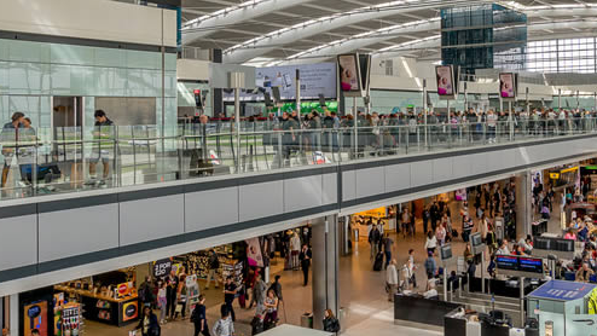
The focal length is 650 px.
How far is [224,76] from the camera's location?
90.8ft

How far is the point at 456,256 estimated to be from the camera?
2395 cm

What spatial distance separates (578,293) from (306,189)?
21.3ft

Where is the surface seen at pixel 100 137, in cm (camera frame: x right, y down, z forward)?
(-304, -50, 1144)

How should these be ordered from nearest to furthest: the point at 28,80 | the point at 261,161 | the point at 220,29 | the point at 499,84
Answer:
the point at 261,161 < the point at 28,80 < the point at 499,84 < the point at 220,29

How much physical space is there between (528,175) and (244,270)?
1279cm

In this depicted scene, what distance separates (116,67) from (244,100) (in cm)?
1854

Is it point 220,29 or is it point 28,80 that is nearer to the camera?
point 28,80

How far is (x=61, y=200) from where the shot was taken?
1072 cm

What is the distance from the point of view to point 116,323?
17.9 metres

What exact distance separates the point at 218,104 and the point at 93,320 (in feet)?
77.3

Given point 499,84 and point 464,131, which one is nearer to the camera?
point 464,131

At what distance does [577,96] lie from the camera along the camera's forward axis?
53.6 m

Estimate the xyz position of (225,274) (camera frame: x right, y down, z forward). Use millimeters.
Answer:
(-1901, 3047, 19437)

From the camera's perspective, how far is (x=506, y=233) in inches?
1079

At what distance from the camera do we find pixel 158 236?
1209 centimetres

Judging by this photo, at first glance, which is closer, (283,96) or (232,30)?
(283,96)

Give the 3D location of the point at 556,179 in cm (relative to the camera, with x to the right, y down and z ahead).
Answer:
(1801, 81, 4285)

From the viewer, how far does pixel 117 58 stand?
18204mm

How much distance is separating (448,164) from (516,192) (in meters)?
7.72

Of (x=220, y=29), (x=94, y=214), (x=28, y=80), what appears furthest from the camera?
(x=220, y=29)

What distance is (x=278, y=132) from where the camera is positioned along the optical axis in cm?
1476

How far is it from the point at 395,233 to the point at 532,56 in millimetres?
41788
